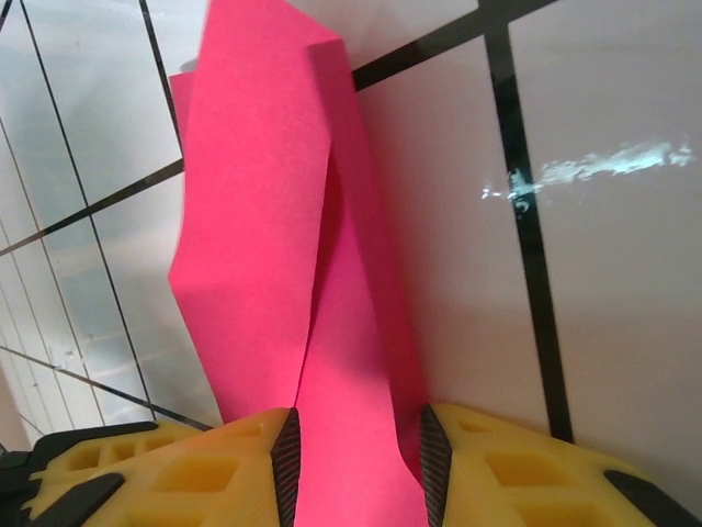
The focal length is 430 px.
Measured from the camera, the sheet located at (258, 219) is 11.1 centimeters away.
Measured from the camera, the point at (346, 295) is 10.1 centimeters away.
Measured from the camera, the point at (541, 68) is 6.4 centimeters away.
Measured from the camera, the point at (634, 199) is 6.0 centimeters away.
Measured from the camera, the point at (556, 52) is 6.2 centimeters away.
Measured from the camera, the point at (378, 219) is 8.8 centimeters away.
